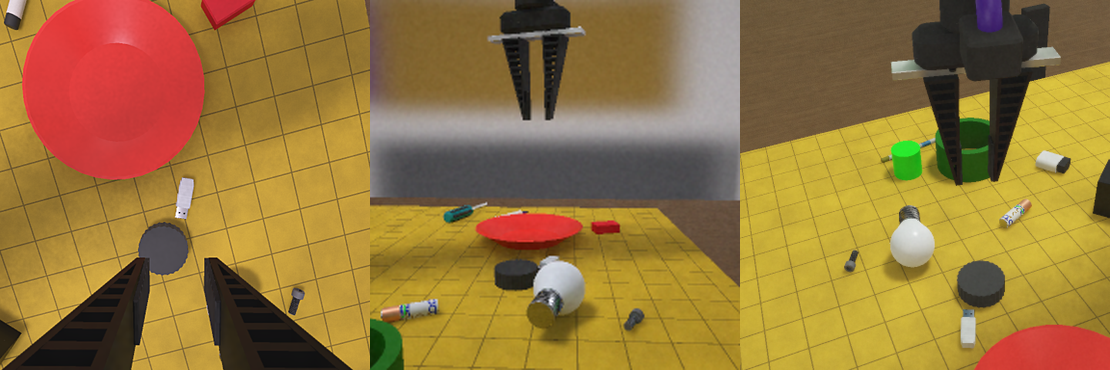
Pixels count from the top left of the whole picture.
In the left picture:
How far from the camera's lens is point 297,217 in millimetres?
320

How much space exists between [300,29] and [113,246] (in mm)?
296

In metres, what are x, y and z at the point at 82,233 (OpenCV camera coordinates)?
(-0.111, 0.052, 0.311)

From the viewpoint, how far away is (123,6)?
0.27m

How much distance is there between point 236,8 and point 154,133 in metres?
0.14

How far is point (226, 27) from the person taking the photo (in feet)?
0.97

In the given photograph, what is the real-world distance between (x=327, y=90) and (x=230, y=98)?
0.10 meters

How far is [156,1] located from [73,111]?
0.14 metres

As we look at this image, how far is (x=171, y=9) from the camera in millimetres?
292

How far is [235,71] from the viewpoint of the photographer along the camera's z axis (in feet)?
0.99

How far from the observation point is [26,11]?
0.28 metres

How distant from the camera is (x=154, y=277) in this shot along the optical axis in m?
0.32

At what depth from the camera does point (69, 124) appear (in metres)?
0.29

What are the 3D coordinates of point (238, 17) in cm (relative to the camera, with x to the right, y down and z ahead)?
(5.3, -16.7, 29.6)

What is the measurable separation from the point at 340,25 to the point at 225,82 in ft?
0.42

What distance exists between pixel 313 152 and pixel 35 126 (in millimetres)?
281

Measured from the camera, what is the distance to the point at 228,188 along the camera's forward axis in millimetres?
314

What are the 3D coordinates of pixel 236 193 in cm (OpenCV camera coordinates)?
(5.4, 0.9, 31.5)
